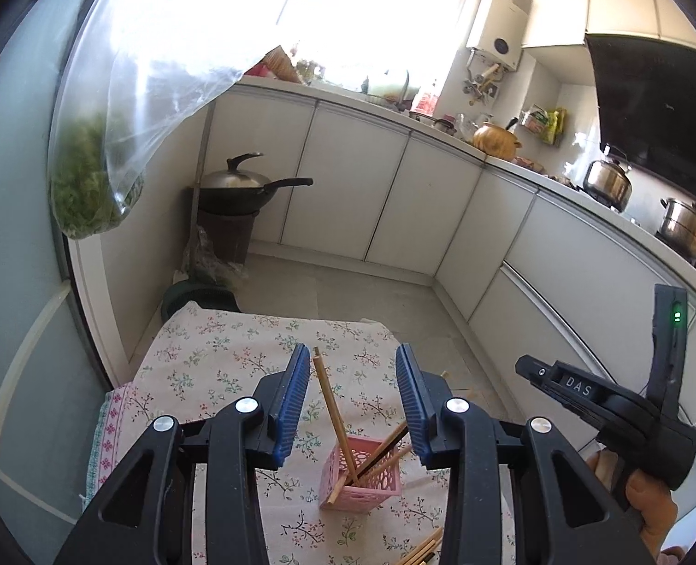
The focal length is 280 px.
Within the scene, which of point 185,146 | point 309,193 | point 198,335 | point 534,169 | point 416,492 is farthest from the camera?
point 534,169

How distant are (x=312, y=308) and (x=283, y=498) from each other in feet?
2.723

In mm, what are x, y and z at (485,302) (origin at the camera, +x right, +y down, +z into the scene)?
(558, 82, 1062)

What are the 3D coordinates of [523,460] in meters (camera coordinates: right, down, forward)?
(0.053, 0.055, 0.062)

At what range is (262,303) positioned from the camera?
39.90 inches

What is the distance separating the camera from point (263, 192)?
0.818 m

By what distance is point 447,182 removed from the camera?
1.182m

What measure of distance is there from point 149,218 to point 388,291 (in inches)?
42.23

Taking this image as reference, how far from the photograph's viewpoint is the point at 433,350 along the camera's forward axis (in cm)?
107.3

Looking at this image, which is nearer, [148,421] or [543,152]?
[148,421]

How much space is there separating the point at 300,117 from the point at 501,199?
87.8cm

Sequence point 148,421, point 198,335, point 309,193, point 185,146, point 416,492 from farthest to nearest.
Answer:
point 309,193
point 185,146
point 198,335
point 416,492
point 148,421

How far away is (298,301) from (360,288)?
0.335 metres

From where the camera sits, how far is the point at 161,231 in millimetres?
730

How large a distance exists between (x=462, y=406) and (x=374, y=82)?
1.593 meters

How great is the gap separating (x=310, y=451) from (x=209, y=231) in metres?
0.788

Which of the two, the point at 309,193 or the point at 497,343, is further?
the point at 309,193

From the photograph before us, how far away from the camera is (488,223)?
43.35 inches

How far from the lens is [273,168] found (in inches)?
41.46

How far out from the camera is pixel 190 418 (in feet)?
1.095

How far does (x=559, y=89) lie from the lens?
110.2cm

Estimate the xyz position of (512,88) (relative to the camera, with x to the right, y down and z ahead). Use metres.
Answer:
(1.019, -1.220, 1.247)

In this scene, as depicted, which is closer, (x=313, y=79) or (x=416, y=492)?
(x=416, y=492)
